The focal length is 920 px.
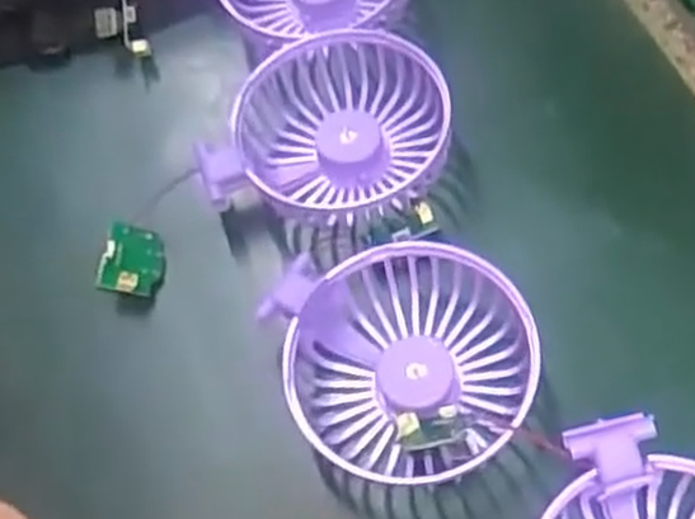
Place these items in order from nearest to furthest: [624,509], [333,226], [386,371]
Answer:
[624,509] < [386,371] < [333,226]

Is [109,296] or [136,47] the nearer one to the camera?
[109,296]

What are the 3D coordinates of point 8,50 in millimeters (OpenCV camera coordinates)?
(-155, -98, 450)

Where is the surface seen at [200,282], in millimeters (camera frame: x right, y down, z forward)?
(-59, 9, 394)

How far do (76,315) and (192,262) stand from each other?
1.93 inches

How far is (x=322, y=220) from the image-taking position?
1.277 feet

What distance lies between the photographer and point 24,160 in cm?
43.2

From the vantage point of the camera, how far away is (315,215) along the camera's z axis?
1.277 ft

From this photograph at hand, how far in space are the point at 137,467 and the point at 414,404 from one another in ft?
0.338

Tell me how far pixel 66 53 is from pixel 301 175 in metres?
0.136

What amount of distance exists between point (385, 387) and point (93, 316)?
125mm

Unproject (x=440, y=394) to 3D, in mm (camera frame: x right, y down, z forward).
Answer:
(34, 49, 337)

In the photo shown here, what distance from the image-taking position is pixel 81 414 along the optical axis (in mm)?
367

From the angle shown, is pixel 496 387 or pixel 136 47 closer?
pixel 496 387

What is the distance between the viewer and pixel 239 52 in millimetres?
441

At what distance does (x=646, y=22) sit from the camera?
1.374 ft

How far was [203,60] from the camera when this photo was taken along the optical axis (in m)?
0.442

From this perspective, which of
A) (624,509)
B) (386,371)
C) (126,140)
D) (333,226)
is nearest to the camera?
(624,509)

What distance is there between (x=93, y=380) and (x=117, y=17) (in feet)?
0.553

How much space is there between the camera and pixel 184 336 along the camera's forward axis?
1.239 feet

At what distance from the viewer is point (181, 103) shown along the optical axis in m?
0.436

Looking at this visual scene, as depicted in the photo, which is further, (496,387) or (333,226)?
(333,226)

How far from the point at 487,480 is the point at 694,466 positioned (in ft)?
0.258
